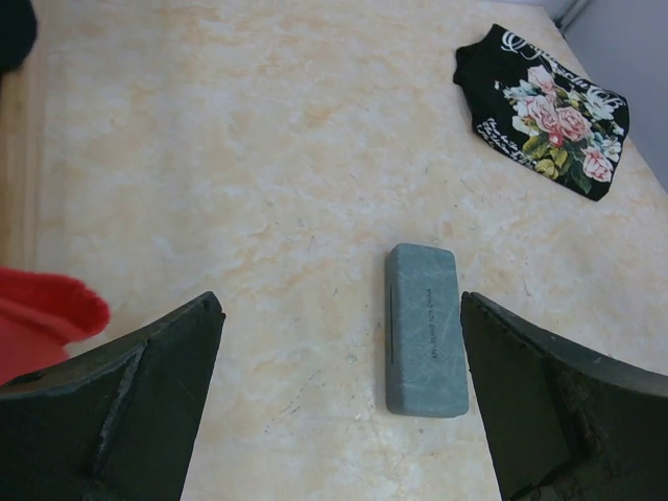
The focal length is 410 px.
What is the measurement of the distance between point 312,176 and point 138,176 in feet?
0.577

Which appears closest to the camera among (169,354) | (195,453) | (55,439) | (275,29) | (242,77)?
(55,439)

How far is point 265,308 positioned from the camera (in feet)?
1.229

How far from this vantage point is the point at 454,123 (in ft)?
1.834

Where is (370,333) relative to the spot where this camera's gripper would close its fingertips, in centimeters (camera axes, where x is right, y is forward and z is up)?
(2.9, 24.4, -6.0)

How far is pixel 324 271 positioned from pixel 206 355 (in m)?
0.277

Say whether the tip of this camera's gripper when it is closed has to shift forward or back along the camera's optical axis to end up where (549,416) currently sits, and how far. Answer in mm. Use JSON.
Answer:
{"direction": "back", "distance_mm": 64}

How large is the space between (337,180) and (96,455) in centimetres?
40.5

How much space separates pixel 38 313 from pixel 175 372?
0.338 ft

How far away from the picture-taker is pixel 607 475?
0.225 feet

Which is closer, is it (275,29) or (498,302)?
(498,302)

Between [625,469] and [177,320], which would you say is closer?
[625,469]

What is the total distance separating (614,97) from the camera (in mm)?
663

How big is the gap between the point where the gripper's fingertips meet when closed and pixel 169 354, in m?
0.064

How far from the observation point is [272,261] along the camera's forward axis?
39.6cm

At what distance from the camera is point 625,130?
630 millimetres

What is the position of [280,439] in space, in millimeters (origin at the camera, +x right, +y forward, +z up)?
(-48, 332, -155)

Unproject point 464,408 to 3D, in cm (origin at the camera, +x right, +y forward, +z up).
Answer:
(10.9, 35.2, -13.7)

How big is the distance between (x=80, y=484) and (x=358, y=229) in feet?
1.243

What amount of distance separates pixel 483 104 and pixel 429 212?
0.198 metres

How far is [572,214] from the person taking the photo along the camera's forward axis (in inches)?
21.68

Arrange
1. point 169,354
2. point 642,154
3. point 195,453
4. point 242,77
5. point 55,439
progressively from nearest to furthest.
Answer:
point 55,439
point 169,354
point 195,453
point 242,77
point 642,154

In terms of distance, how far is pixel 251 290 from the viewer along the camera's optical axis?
37.7cm

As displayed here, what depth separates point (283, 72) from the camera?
50.8 cm

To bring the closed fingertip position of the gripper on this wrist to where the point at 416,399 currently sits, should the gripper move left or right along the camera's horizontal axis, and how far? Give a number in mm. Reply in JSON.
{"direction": "right", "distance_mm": 64}

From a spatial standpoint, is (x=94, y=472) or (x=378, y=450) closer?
(x=94, y=472)

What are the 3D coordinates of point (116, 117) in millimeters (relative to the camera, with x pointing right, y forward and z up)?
(-229, 414, 137)
